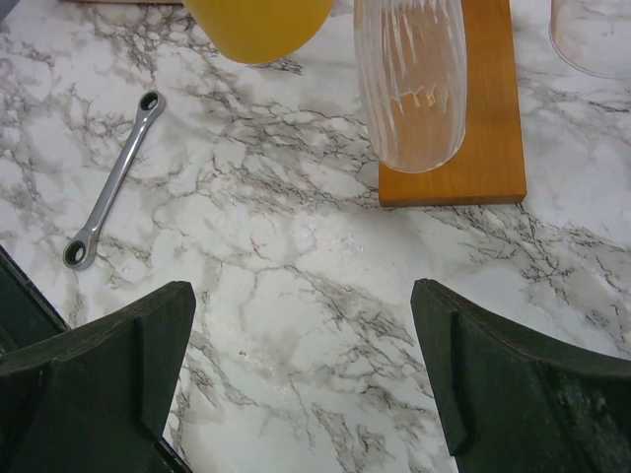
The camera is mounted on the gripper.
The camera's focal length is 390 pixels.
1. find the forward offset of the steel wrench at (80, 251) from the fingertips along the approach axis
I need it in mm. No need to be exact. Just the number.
196
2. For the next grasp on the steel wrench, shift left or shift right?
left
